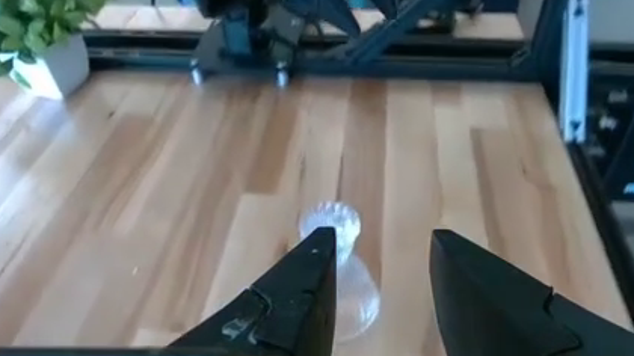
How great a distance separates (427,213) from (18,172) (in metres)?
0.409

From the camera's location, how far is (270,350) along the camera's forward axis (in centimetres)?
5.8

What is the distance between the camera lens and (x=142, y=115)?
0.570 meters

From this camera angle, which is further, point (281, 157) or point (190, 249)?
point (281, 157)

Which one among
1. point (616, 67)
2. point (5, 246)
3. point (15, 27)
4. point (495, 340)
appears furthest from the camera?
point (616, 67)

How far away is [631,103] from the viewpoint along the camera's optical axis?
1.902 ft

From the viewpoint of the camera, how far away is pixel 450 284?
9.0 centimetres

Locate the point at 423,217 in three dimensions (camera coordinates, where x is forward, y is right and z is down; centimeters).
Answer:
(43.7, 9.6, 3.6)

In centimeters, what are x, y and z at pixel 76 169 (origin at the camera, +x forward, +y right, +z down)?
(50.6, -24.4, -0.9)

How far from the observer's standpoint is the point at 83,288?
1.315 ft

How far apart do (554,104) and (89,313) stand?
0.517 metres

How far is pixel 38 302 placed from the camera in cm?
39.4

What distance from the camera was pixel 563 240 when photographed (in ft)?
1.348

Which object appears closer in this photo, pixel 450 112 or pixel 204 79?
pixel 450 112

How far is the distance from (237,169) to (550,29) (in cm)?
38.1

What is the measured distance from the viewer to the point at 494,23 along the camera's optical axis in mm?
696

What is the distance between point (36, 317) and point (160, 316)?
0.314ft

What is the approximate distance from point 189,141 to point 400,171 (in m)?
0.228

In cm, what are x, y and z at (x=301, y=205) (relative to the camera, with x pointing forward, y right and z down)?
(45.6, -1.4, 2.6)

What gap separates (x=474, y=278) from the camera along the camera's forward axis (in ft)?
0.259

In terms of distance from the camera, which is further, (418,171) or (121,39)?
(121,39)

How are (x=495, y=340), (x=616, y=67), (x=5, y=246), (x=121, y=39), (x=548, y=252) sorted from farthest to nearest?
(x=121, y=39)
(x=616, y=67)
(x=5, y=246)
(x=548, y=252)
(x=495, y=340)

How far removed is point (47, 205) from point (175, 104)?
0.182 metres
